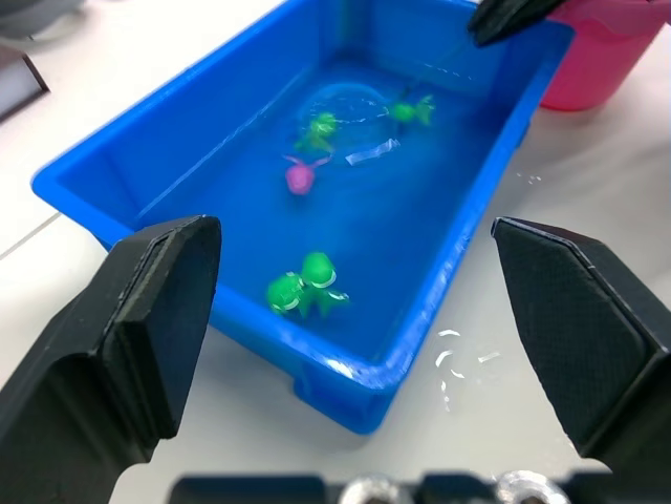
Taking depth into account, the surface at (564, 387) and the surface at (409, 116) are 258 mm apart.
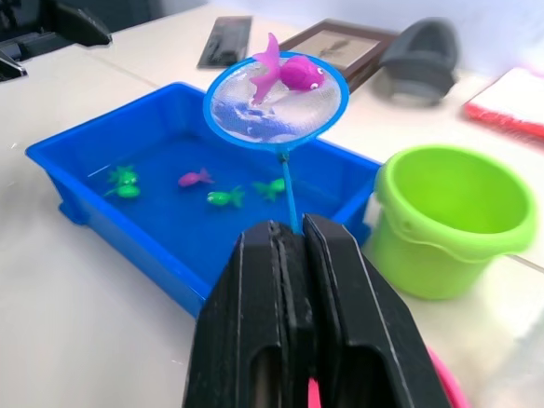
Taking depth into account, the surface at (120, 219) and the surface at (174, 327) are 92 mm apart.
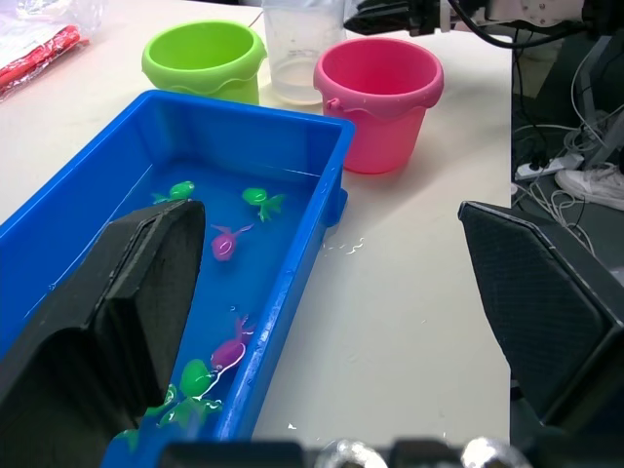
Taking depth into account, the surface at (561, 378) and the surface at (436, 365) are 197 mm apart.
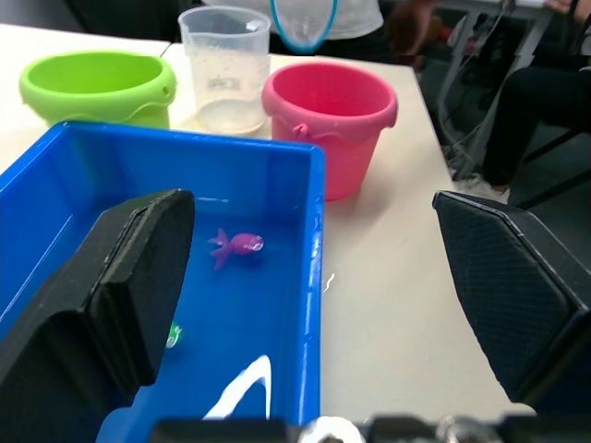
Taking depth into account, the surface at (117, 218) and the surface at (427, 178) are 357 mm apart.
